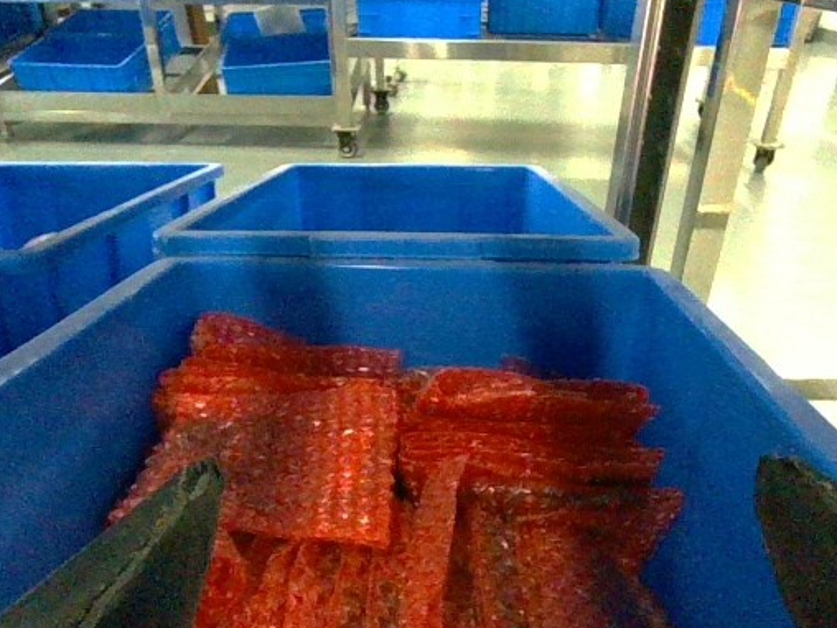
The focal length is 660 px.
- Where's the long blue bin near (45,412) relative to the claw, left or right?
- Left, judging by the image.
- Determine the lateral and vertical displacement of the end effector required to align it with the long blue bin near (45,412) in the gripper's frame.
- Move the gripper 18.6 centimetres left and 11.1 centimetres down.
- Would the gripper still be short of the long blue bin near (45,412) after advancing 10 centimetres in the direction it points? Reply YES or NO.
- YES
